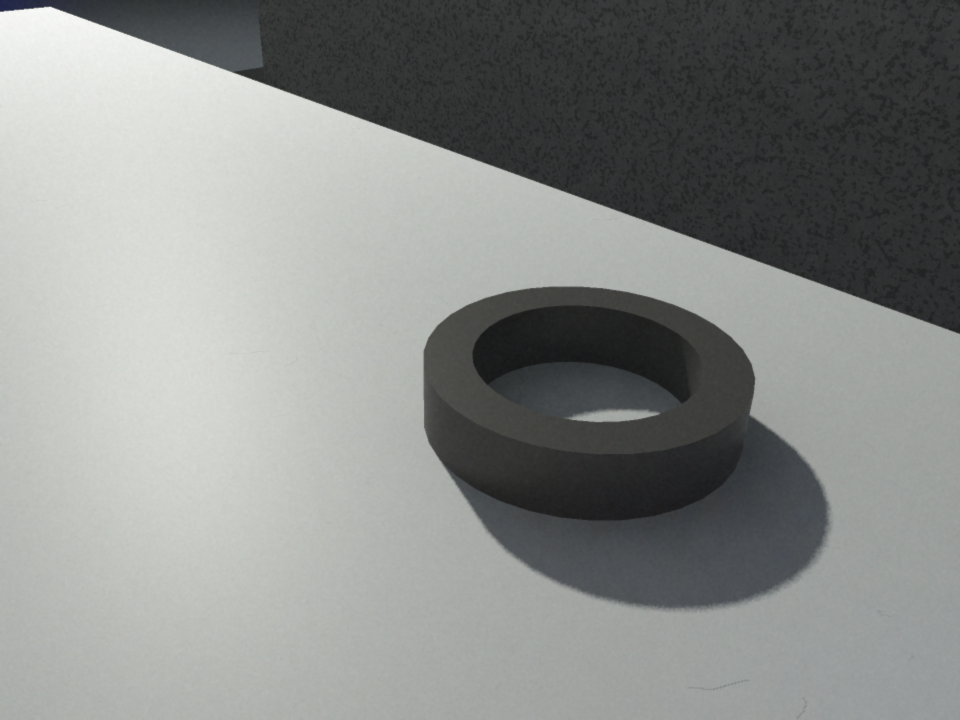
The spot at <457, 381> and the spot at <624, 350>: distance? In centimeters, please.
8.0 centimeters
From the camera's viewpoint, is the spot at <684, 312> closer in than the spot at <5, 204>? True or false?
true
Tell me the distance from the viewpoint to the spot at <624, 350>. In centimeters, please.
34.2 centimeters
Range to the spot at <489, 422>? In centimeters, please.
27.0 centimeters
